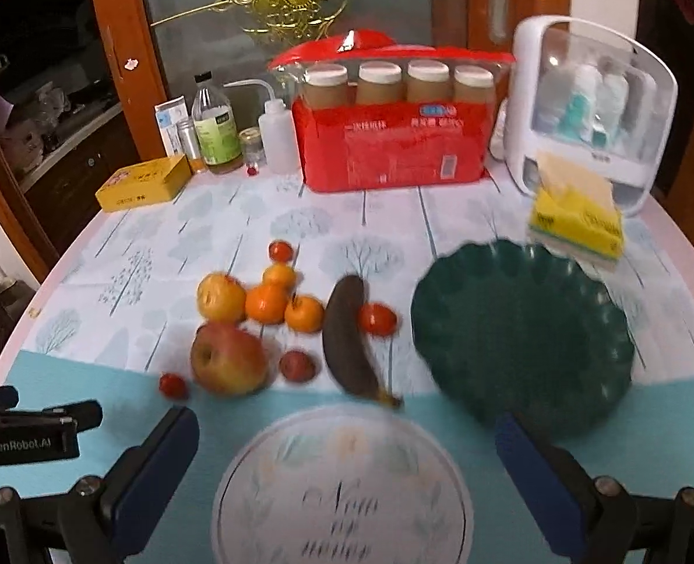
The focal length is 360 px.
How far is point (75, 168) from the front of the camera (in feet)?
3.801

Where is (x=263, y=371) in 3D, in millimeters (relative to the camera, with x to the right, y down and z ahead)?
(-73, 77, 298)

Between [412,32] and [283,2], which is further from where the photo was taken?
[412,32]

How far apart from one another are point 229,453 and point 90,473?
0.529 feet

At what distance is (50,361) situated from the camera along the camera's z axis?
34.2 cm

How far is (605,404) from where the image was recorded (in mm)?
243

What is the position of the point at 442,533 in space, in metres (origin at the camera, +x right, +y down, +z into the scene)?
(0.072, 0.186, 0.210)

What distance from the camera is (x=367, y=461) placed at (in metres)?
0.259

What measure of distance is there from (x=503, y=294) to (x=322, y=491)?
27.1 cm

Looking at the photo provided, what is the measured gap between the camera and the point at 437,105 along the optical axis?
16.64 inches

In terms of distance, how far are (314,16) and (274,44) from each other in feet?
0.316

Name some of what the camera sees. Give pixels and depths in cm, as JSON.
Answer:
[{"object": "white dispenser case", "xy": [594, 102], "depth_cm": 41.5}, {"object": "dark overripe banana", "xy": [351, 345], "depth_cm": 31.2}, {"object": "red apple", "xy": [227, 359], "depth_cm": 27.4}, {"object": "empty dark green scalloped plate", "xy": [520, 335], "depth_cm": 32.3}, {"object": "round printed emblem", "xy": [343, 511], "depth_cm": 23.1}, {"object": "yellow fruit", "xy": [220, 297], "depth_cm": 34.0}]

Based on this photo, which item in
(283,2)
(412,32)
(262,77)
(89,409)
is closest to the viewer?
(89,409)

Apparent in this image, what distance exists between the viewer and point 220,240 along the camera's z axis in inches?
18.77

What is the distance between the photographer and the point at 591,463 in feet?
0.744

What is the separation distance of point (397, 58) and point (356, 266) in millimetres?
282

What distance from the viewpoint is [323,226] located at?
47.7 centimetres
